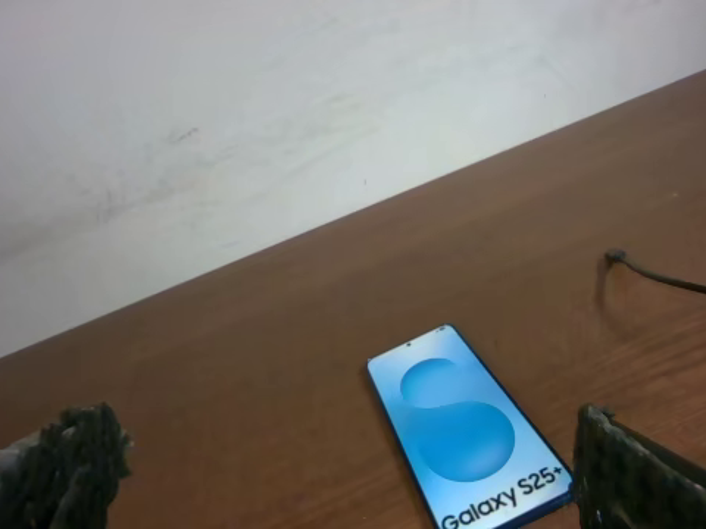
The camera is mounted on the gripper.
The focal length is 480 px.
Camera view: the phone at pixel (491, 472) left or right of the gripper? Right
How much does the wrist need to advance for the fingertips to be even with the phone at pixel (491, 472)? Approx. 4.4 in
